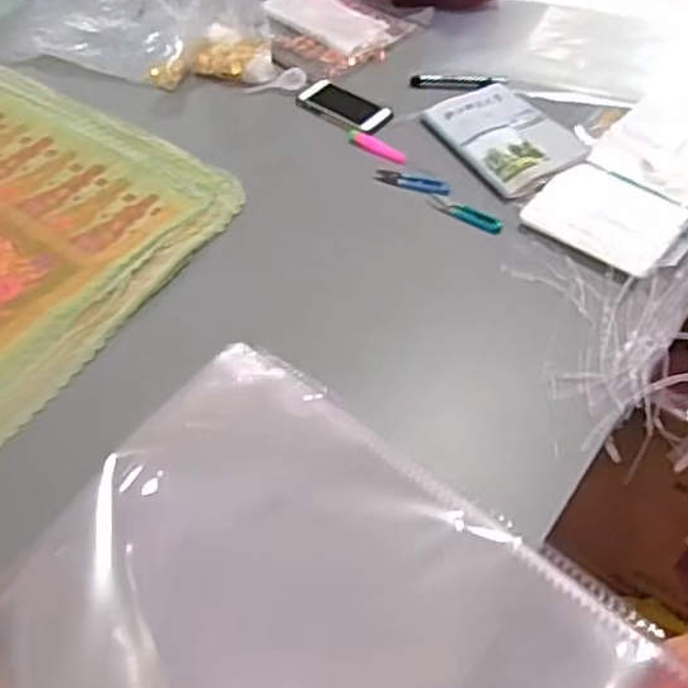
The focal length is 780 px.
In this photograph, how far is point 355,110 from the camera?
112.2 centimetres

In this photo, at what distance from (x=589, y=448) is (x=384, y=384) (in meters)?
0.225

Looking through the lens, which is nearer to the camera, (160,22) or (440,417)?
(440,417)

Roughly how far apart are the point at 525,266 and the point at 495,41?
0.517 m

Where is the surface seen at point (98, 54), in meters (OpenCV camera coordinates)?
(-0.380, -0.449, 1.174)

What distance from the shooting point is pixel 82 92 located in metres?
1.142

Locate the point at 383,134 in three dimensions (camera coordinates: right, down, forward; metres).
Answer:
(0.055, -0.297, 1.096)

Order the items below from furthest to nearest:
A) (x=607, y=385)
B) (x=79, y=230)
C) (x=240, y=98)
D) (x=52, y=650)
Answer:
1. (x=240, y=98)
2. (x=79, y=230)
3. (x=607, y=385)
4. (x=52, y=650)

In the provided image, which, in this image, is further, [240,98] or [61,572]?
[240,98]

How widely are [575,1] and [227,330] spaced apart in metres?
0.851

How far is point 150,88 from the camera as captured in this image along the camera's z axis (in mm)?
1154

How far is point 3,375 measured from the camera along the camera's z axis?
837mm

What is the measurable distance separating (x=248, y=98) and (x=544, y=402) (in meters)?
0.623

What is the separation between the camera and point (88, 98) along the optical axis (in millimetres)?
1137

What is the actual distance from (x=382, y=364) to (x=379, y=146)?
34.5cm

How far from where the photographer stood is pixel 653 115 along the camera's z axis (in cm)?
110.4

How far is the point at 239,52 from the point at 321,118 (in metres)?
0.179

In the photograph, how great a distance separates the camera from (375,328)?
0.926m

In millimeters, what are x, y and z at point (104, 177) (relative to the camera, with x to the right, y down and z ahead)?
(-324, -226, 1031)

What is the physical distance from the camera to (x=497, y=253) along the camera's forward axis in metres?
0.965

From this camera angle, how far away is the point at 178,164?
3.404 ft

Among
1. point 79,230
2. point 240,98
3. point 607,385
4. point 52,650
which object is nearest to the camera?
point 52,650

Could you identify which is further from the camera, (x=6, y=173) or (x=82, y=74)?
(x=82, y=74)
